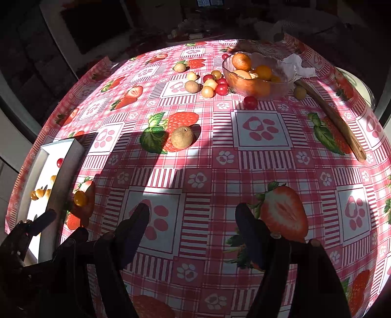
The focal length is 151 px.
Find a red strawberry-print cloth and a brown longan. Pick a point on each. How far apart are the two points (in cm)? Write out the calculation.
Red strawberry-print cloth: pixel (262, 129), depth ≈ 17.3 cm
Brown longan: pixel (182, 137), depth ≈ 16.3 cm
Offset across the image ≈ 10.1 cm
Depth offset = 17.3 - 16.3 = 1.0 cm
Straight-line distance = √(offset across the image² + depth offset²) = √(10.1² + 1.0²) = 10.1 cm
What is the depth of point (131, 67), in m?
0.426
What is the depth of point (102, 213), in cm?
15.9
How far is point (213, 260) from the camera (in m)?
0.114
